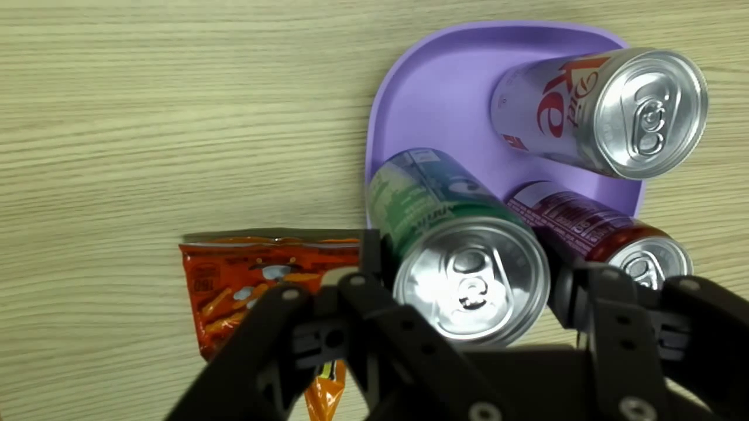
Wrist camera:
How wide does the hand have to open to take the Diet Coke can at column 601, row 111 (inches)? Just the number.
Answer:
2.0
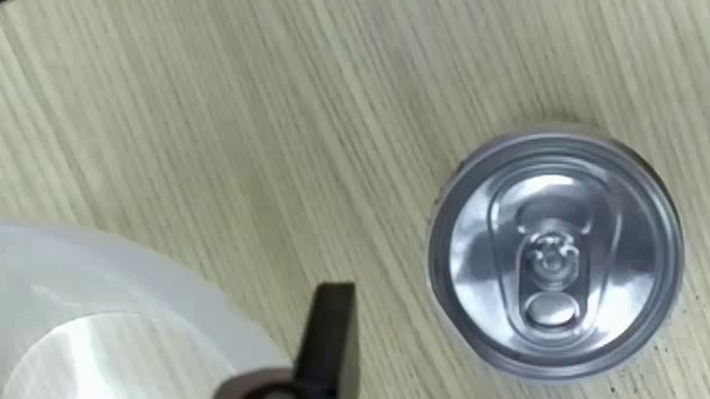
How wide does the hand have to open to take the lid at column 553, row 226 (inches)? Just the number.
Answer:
2.1
